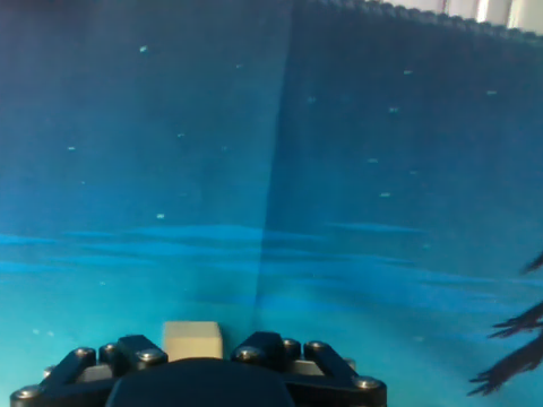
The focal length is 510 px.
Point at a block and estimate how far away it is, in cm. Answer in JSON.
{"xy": [194, 338], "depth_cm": 26.9}
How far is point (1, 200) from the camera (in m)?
0.28
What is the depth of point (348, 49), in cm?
28.9
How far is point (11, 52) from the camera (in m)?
0.28
